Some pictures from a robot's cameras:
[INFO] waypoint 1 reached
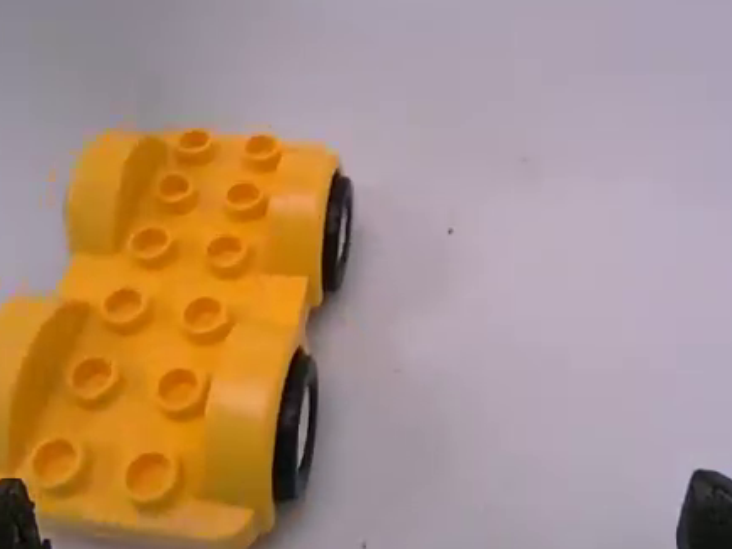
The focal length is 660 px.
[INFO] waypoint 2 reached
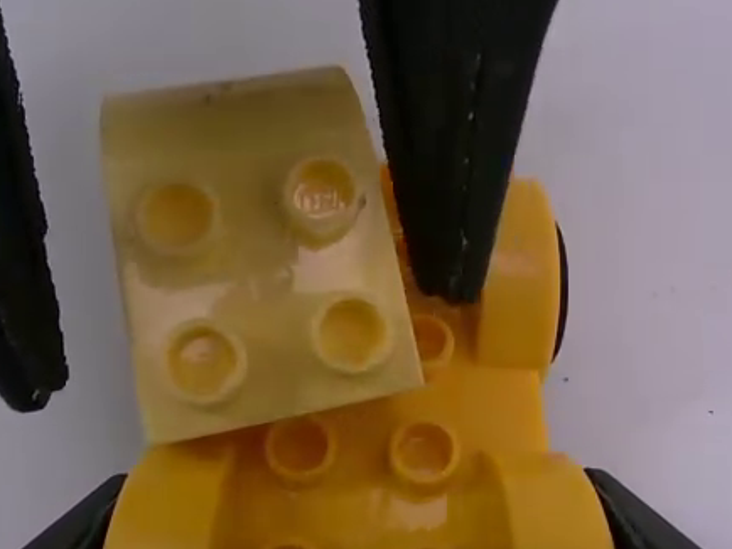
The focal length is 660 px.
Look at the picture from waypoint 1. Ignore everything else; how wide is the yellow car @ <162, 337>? approximately 57 millimeters
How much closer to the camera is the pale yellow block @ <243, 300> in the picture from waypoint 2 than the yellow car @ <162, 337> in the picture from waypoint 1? 50 millimeters
